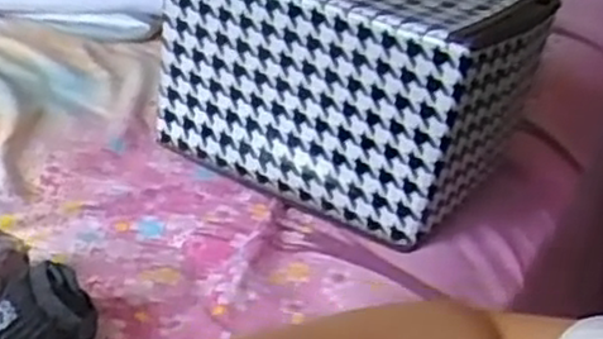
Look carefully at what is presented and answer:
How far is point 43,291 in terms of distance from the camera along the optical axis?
1.686 ft

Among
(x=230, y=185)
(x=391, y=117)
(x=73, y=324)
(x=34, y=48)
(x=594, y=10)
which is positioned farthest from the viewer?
(x=594, y=10)

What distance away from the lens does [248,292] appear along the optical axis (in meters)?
0.614

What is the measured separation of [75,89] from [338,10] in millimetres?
306

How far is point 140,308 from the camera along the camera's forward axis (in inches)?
23.08

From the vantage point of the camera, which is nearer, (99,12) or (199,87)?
(199,87)

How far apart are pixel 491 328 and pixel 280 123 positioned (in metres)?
0.391

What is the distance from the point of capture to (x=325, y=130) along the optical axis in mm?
700

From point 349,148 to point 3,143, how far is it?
28.4 cm

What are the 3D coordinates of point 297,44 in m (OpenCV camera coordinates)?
(-0.003, -0.095, 0.691)

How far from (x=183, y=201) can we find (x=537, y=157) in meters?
0.346

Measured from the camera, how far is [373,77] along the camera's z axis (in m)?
0.668

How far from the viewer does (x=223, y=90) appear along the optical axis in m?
0.739

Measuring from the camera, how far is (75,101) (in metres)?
0.835

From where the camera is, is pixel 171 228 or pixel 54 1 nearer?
pixel 171 228

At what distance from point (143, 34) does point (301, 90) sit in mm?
355

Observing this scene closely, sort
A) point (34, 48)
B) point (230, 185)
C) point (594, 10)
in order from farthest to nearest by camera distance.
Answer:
point (594, 10) → point (34, 48) → point (230, 185)

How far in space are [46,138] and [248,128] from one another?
174 millimetres

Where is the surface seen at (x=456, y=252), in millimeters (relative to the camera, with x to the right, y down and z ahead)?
(119, 63, 698)

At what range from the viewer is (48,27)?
3.230ft

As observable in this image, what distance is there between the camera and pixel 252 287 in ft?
2.028

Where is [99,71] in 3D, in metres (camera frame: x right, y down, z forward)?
(-0.202, -0.098, 0.896)
